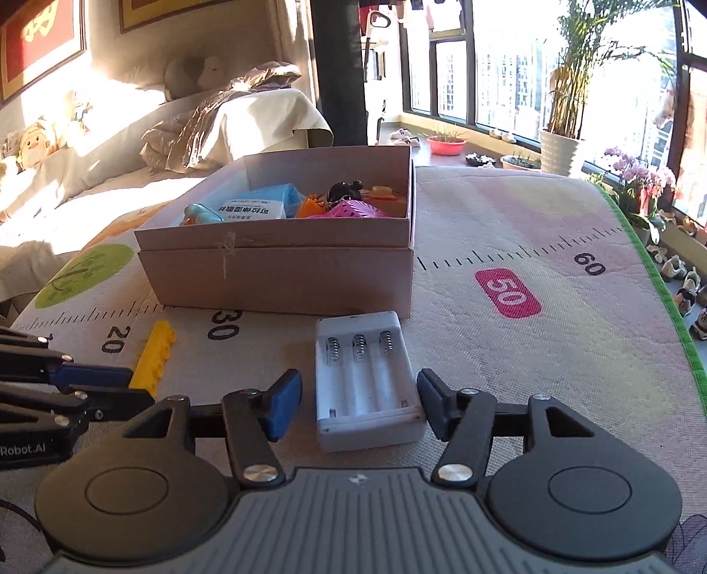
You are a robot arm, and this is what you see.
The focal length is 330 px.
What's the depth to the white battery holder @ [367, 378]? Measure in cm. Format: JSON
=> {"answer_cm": 13.8}
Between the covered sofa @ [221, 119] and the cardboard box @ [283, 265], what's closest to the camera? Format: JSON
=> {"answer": "cardboard box"}
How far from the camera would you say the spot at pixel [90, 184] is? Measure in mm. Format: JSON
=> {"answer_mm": 1120}
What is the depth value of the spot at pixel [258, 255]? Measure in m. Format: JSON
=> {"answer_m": 0.191}
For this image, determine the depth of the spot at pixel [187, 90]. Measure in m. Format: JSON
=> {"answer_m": 1.168}
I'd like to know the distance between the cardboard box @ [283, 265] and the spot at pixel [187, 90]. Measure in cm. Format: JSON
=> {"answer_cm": 156.1}
